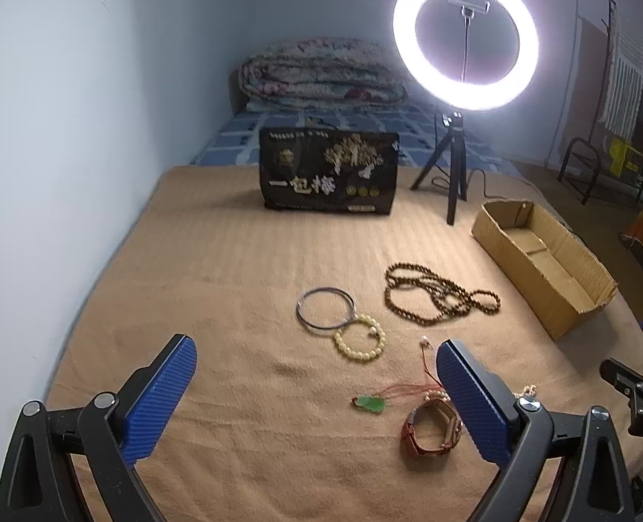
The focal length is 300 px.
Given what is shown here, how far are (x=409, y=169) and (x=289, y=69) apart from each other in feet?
2.345

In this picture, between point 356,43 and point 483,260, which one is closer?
point 483,260

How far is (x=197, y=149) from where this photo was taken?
2.595 feet

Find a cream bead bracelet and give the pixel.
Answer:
(359, 339)

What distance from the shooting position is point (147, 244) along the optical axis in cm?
43.9

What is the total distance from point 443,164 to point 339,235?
477 millimetres

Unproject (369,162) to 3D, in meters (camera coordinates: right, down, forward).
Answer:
(0.081, -0.164, 0.475)

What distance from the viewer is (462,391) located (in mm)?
87

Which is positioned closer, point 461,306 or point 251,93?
point 461,306

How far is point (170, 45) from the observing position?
1.659 ft

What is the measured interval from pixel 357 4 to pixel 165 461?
1778 millimetres

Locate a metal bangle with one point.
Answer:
(326, 308)

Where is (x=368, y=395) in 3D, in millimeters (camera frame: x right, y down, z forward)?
(48, 137, 279)

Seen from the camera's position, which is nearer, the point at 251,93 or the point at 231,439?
the point at 231,439

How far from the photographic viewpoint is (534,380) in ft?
0.898

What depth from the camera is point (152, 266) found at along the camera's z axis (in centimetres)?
40.1

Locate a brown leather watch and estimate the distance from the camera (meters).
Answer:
[433, 427], 0.249 meters

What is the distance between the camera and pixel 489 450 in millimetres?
64

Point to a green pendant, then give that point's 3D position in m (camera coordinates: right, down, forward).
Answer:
(370, 403), at (0.050, 0.144, 0.272)

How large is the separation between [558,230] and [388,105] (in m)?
0.955

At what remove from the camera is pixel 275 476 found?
0.214 m
